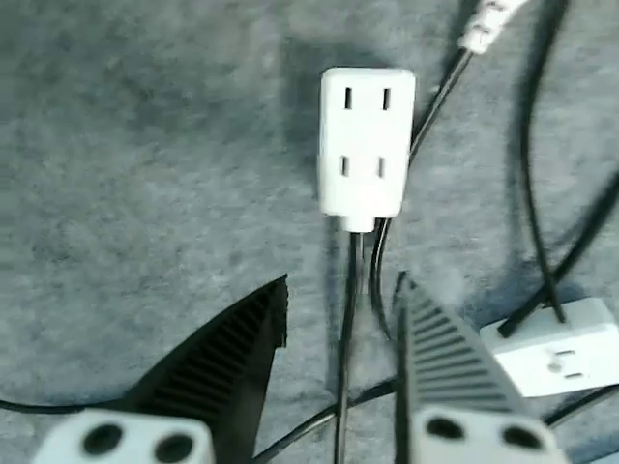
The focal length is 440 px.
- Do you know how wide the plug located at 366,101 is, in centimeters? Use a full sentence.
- The estimated width of the plug located at 366,101 is 3.0 centimeters.
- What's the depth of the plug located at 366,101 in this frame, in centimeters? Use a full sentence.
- The range from the camera to the plug located at 366,101 is 14.2 centimeters.
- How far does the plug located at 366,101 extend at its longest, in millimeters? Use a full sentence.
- The longest visible dimension of the plug located at 366,101 is 55 millimeters.
